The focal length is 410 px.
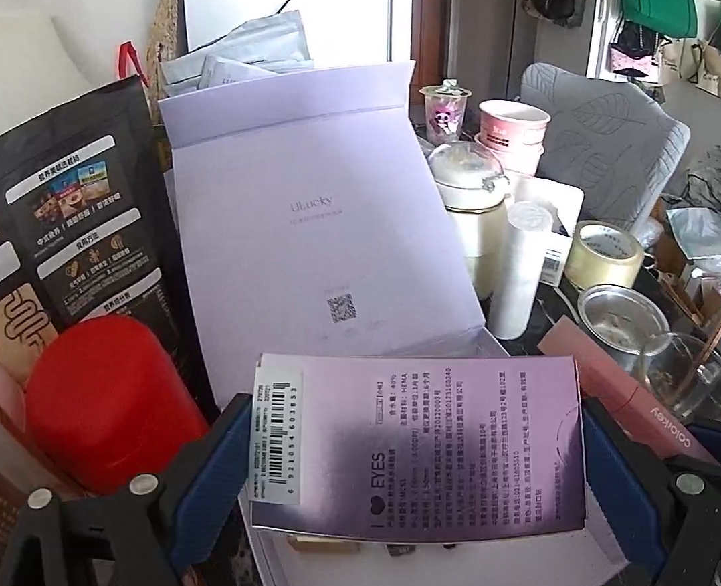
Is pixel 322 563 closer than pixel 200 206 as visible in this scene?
Yes

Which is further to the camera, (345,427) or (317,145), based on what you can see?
(317,145)

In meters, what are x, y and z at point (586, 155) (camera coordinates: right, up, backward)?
(0.403, 0.250, -0.629)

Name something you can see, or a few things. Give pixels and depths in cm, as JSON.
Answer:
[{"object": "red canister", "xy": [108, 400], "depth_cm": 17.7}]

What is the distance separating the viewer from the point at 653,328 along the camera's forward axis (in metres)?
0.332

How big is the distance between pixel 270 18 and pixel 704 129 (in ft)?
7.304

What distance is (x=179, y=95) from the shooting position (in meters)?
0.280

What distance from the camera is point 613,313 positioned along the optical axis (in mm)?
375

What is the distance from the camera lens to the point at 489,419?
9.9 cm

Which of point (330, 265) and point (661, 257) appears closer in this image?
point (330, 265)

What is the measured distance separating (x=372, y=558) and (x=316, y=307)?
188mm

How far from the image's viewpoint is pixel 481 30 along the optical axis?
2.689 meters

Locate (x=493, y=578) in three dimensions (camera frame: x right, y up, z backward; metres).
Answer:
(0.084, -0.197, -0.220)

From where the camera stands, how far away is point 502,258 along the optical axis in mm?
349

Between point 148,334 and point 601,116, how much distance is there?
0.756 metres

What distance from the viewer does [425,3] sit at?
2999 mm

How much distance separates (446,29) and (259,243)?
12.244ft

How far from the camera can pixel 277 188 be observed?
1.076 feet
